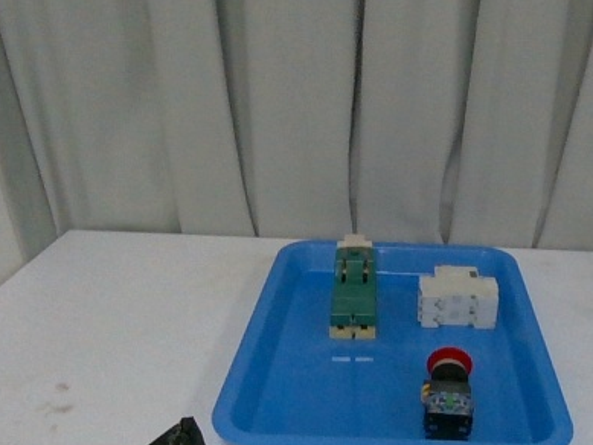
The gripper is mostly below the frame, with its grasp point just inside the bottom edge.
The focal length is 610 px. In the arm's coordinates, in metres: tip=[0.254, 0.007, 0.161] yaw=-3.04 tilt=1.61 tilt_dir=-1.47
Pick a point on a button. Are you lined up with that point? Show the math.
Button: at (447, 392)
Where the gripper would land if lowered straight down: below the image
Gap right in the image: about 0.049 m
Gap up in the image: about 0.306 m
Image right, in the arm's axes = (cos(yaw), sin(yaw)) = (cos(-3.04), sin(-3.04)) = (-0.995, -0.101)
Image up, in the arm's axes = (-sin(yaw), cos(yaw)) = (0.101, -0.995)
Move = gap right * image right + gap up * image up = 0.049 * (-0.995, -0.101) + 0.306 * (0.101, -0.995) = (-0.018, -0.309) m
New position = tip + move = (0.254, 0.007) + (-0.018, -0.309) = (0.236, -0.302) m
Length of the move = sqrt((-0.018)^2 + (-0.309)^2) = 0.310 m
Lined up (within 0.02 m)? 0.310 >= 0.02, so no
